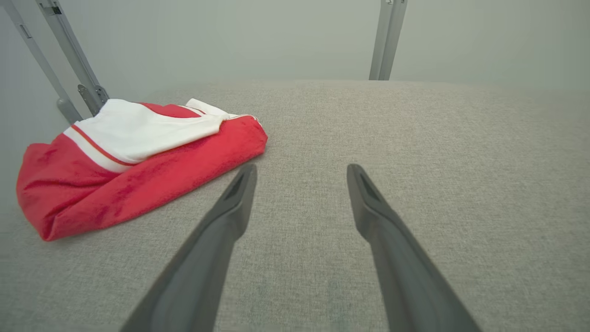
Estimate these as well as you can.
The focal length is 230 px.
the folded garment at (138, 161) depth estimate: 209mm
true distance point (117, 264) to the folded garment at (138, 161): 89mm
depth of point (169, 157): 217mm
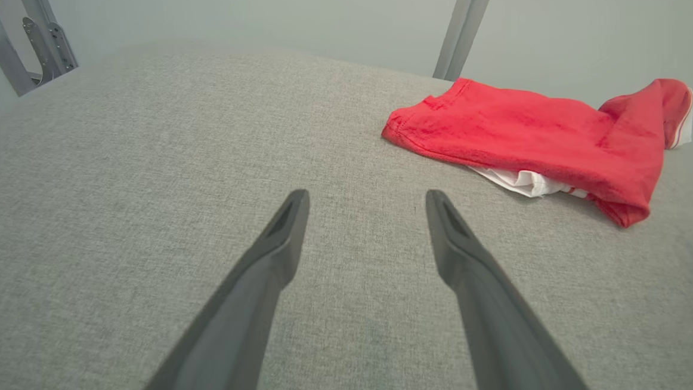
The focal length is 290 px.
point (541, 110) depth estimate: 300mm
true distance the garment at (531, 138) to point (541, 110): 63mm
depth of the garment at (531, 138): 265mm
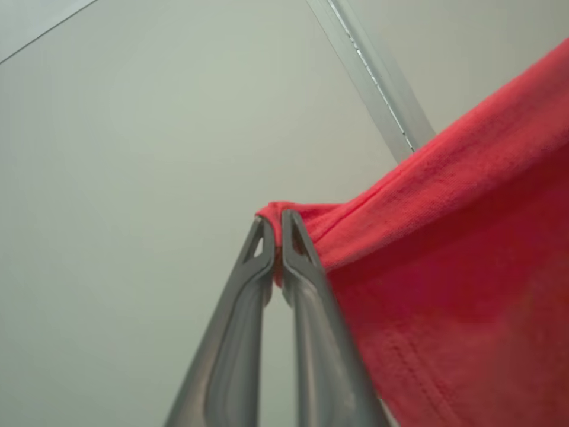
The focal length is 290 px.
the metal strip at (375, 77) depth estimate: 470mm
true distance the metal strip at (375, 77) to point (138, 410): 675mm
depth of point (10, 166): 466mm
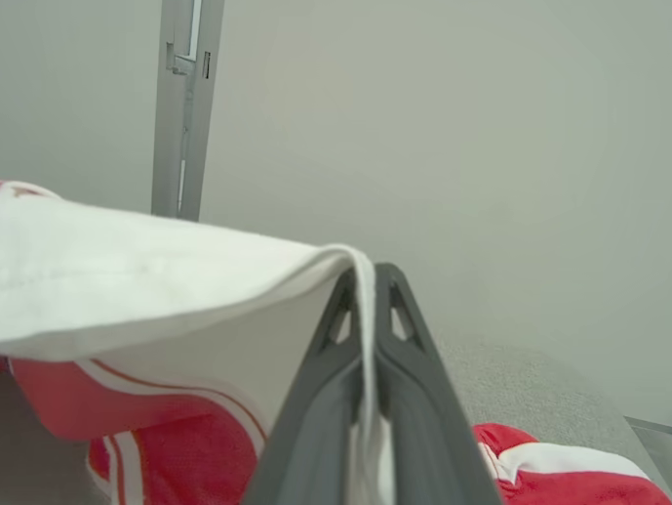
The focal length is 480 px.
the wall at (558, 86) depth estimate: 622mm
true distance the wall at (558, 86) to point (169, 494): 643mm
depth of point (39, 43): 651mm
